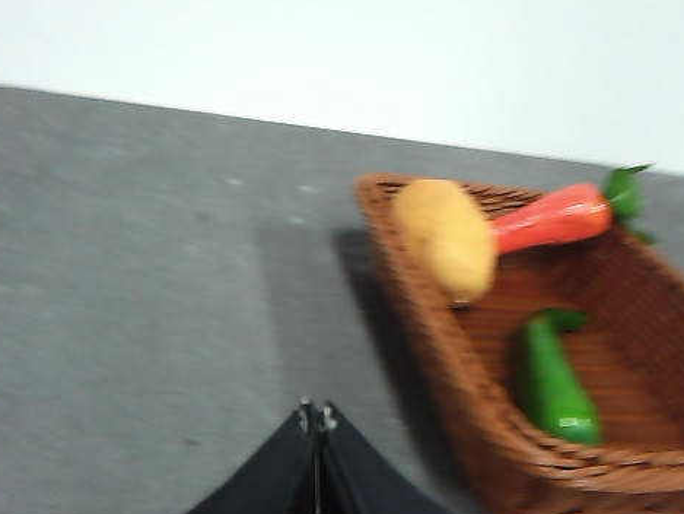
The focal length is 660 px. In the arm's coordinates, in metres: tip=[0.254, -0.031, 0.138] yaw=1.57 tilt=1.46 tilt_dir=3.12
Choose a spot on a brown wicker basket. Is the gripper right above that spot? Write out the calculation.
Brown wicker basket: pixel (525, 481)
Where the gripper would land: below the picture
Gap right in the picture ≈ 0.099 m
Gap up in the picture ≈ 0.091 m
Picture right, in the arm's axes = (cos(yaw), sin(yaw)) = (cos(1.57), sin(1.57)) = (0.001, 1.000)
Picture up, in the arm's axes = (-sin(yaw), cos(yaw)) = (-1.000, 0.001)
Move = gap right * picture right + gap up * picture up = 0.099 * (0.001, 1.000) + 0.091 * (-1.000, 0.001) = (-0.091, 0.099) m
New position = tip + move = (0.254, -0.031) + (-0.091, 0.099) = (0.163, 0.068) m
Distance to move = sqrt((-0.091)^2 + 0.099^2) = 0.134 m
Lined up (within 0.02 m)? 0.134 >= 0.02, so no
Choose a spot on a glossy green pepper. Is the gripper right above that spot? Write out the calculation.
Glossy green pepper: pixel (553, 378)
Where the gripper would land: below the picture
Gap right in the picture ≈ 0.134 m
Gap up in the picture ≈ 0.165 m
Picture right, in the arm's axes = (cos(yaw), sin(yaw)) = (cos(1.57), sin(1.57)) = (0.001, 1.000)
Picture up, in the arm's axes = (-sin(yaw), cos(yaw)) = (-1.000, 0.001)
Move = gap right * picture right + gap up * picture up = 0.134 * (0.001, 1.000) + 0.165 * (-1.000, 0.001) = (-0.165, 0.134) m
New position = tip + move = (0.254, -0.031) + (-0.165, 0.134) = (0.089, 0.103) m
Distance to move = sqrt((-0.165)^2 + 0.134^2) = 0.213 m
Lined up (within 0.02 m)? 0.213 >= 0.02, so no
